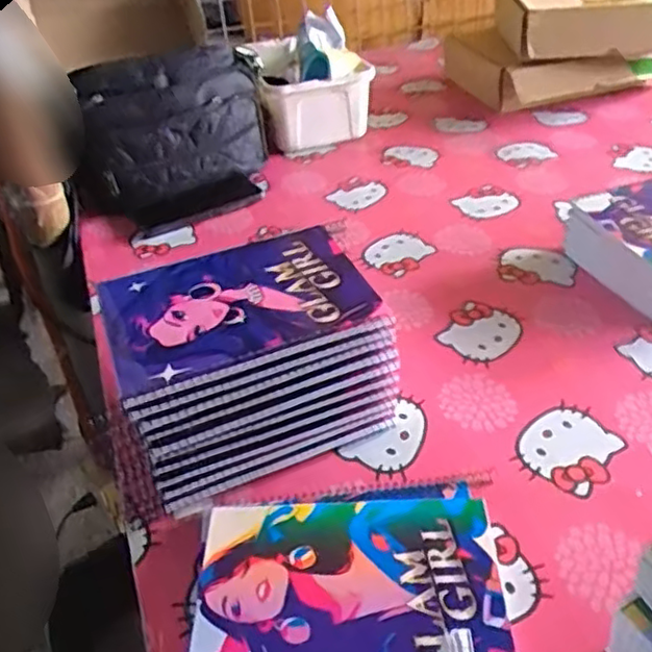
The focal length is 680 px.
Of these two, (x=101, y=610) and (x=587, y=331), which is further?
(x=101, y=610)

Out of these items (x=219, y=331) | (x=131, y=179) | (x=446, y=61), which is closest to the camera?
(x=219, y=331)

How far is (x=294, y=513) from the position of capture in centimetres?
49.3

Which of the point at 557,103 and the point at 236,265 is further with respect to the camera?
the point at 557,103

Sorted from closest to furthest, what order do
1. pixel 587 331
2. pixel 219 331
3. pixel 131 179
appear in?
pixel 219 331 < pixel 587 331 < pixel 131 179

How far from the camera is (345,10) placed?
1.37 metres

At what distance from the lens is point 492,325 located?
2.182 feet

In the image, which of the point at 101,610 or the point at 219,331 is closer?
the point at 219,331

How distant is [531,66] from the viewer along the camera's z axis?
1030mm

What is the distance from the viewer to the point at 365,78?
38.88 inches

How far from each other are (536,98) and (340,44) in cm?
31.8

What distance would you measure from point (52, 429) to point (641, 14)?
5.184 feet

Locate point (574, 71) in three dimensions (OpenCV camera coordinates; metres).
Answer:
(0.381, -0.391, 1.047)

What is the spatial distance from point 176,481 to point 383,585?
16.9 centimetres

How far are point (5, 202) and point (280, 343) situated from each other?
528mm

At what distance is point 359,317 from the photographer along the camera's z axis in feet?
1.61

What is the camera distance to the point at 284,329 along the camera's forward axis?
49.2cm

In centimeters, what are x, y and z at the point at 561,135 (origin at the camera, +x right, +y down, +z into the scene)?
(34.2, -27.6, 99.0)

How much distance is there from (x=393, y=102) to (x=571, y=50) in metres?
0.29

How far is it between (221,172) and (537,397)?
53.6 cm

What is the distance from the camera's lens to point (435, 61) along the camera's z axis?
4.275ft

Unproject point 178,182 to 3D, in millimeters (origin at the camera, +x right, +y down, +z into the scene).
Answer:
(-187, -182, 866)

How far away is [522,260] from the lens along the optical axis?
0.74 m
